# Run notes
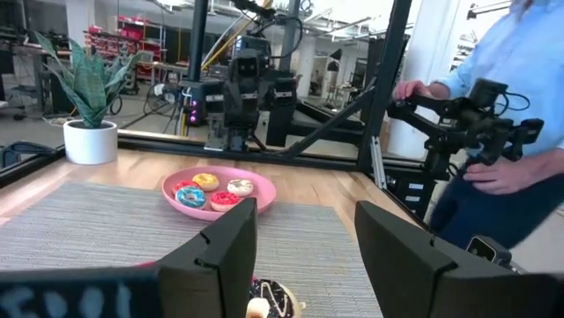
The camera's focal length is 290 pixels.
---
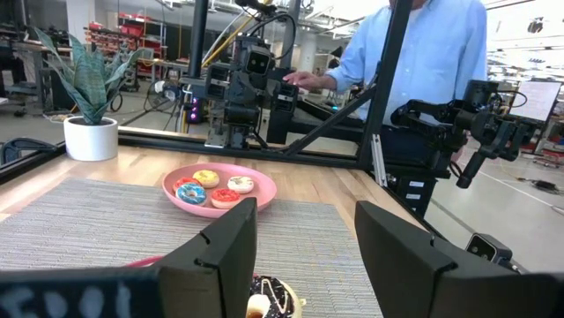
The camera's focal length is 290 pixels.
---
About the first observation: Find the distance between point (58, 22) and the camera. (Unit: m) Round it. 3.6 m
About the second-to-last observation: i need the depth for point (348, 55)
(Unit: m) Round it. 3.8 m
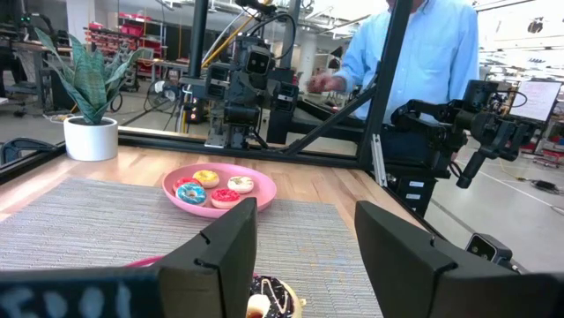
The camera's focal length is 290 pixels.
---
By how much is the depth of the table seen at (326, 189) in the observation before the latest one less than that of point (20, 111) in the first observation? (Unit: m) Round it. 2.7 m
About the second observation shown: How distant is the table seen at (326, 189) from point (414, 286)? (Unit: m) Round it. 0.6 m
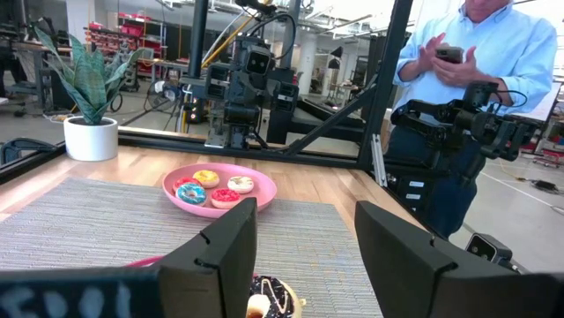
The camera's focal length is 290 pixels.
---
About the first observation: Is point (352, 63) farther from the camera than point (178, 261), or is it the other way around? point (352, 63)
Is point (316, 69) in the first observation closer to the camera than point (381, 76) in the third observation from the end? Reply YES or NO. NO
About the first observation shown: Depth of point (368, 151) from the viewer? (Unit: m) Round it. 0.8 m
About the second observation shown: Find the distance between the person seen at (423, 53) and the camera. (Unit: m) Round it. 0.9 m
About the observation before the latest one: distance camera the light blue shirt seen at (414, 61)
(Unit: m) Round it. 0.9 m
